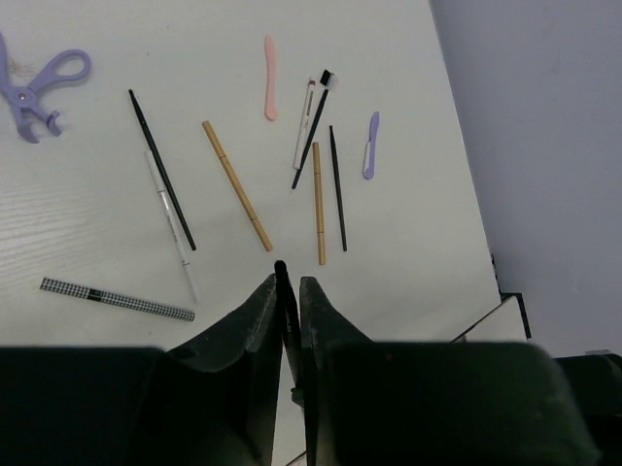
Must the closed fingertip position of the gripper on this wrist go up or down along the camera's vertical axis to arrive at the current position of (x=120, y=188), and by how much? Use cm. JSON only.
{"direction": "up", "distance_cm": 6.2}

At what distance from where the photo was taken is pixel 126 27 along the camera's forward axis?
1.163 feet

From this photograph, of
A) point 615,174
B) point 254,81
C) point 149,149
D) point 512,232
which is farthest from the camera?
point 512,232

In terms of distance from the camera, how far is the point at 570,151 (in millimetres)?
596

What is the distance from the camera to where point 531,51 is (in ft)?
1.974

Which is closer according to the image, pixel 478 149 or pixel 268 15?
pixel 268 15

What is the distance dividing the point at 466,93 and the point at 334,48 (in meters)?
0.318

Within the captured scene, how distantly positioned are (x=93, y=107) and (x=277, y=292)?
11.94 inches

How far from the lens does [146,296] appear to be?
0.344 metres

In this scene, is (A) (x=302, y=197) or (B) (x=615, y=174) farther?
(B) (x=615, y=174)

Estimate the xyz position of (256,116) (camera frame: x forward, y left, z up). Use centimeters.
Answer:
(42.8, 5.8, 13.8)

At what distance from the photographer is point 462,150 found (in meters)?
0.659

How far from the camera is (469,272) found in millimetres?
641

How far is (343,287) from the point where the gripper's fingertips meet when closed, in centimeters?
33.6

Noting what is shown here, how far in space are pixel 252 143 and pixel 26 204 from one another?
0.218 meters

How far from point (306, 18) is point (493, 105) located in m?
0.380

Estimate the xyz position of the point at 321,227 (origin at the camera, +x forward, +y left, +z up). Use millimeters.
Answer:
(463, -17, 14)

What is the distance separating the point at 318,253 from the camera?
0.461 meters

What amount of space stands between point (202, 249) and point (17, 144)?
0.172 m

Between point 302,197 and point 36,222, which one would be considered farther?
point 302,197

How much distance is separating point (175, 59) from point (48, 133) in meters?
0.142

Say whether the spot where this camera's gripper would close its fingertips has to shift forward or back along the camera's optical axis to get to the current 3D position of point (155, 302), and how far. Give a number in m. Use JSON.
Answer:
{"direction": "forward", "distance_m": 0.199}

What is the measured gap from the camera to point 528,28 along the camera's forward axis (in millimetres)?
597

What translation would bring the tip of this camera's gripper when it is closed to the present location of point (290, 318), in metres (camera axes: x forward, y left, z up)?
(-0.019, 0.000, -0.010)

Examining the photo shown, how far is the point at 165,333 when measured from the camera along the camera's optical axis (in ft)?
1.152

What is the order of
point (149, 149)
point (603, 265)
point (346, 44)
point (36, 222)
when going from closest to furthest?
1. point (36, 222)
2. point (149, 149)
3. point (346, 44)
4. point (603, 265)

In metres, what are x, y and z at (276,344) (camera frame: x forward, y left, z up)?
(0.128, 0.010, -0.036)
